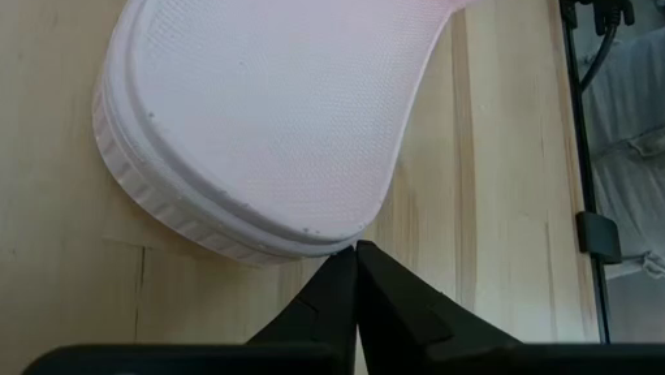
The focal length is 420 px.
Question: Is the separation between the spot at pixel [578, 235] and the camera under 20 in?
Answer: yep

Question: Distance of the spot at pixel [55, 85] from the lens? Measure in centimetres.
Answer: 9.6 cm

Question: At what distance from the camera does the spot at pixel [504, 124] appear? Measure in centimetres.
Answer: 23.9 cm

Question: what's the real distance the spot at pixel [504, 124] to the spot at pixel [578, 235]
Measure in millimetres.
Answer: 96 mm

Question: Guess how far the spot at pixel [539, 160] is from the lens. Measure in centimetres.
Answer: 25.8 cm

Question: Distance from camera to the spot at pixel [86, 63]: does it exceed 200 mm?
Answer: nope

